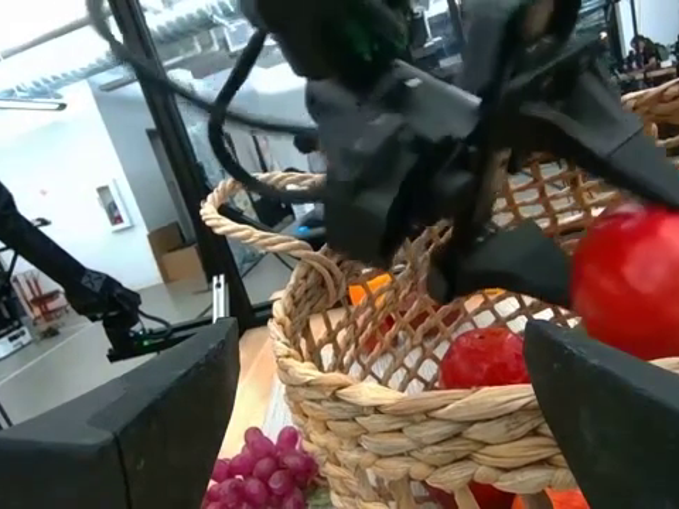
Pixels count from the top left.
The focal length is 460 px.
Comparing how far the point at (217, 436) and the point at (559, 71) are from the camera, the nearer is the point at (217, 436).
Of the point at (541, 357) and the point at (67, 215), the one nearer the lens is the point at (541, 357).
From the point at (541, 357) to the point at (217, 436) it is 7.0cm.
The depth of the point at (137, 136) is 538.4cm.
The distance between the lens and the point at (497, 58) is 18.1cm.
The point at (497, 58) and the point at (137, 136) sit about 586.7cm from each other.
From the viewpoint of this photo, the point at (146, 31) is 70.9cm away.
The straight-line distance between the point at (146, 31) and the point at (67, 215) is 532.6cm.
